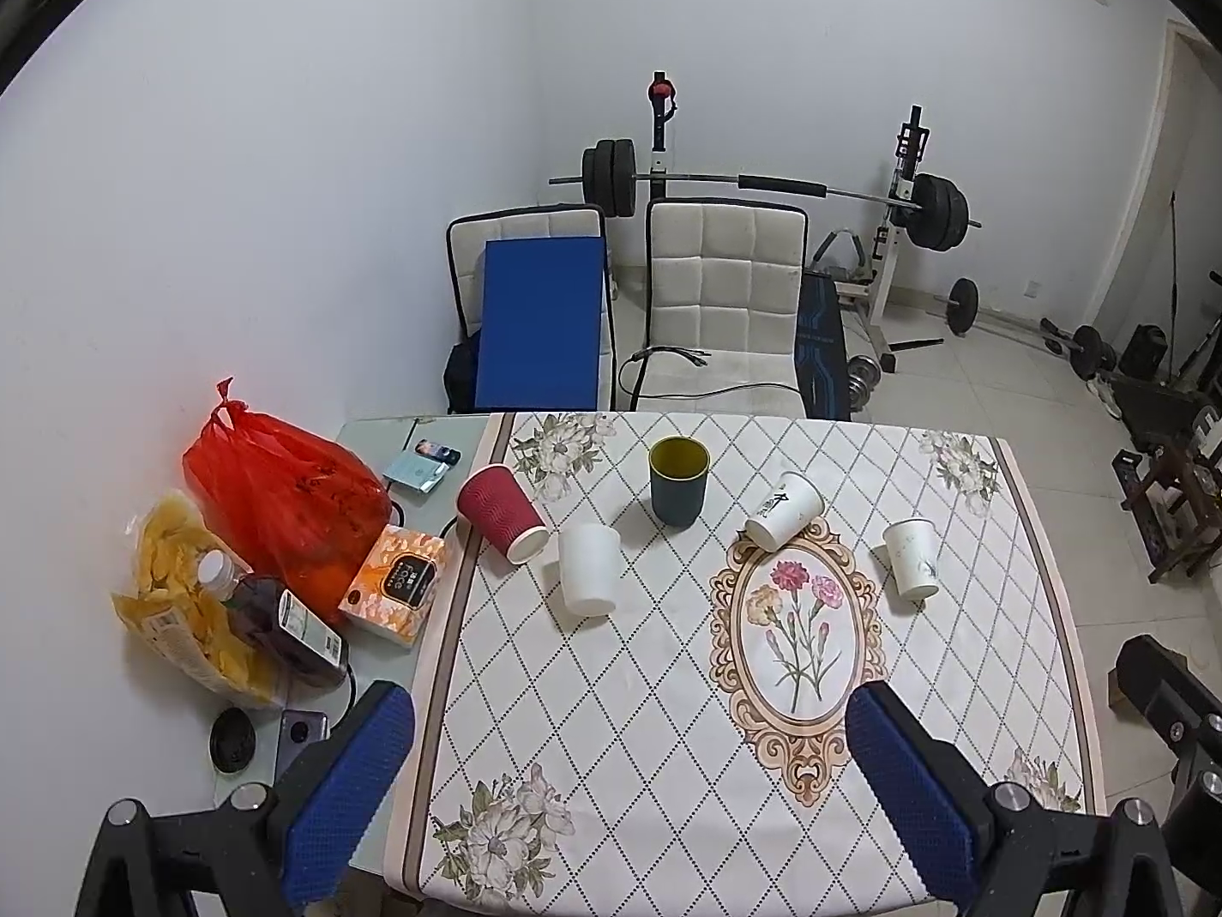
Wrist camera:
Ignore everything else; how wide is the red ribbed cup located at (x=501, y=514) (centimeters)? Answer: 7.5 cm
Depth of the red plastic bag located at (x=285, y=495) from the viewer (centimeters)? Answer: 52.2 cm
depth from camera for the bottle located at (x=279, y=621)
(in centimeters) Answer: 44.0 cm
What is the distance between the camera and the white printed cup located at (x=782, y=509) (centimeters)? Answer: 61.8 cm
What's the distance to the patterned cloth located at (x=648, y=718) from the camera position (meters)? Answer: 0.532 m
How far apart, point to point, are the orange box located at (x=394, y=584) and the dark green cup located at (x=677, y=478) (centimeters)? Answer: 37.7 cm
